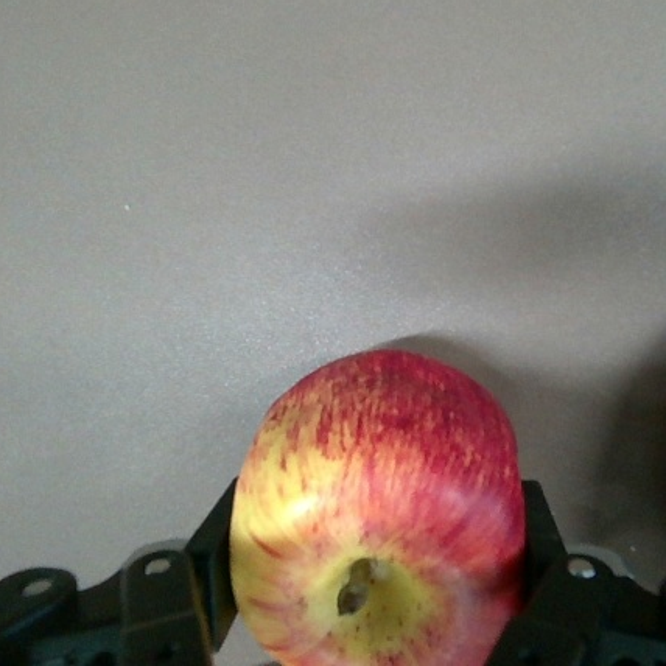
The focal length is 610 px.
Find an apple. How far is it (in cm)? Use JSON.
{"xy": [378, 537], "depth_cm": 11.0}
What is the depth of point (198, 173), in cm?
18.7
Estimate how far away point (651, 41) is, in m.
0.170
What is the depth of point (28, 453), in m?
0.198
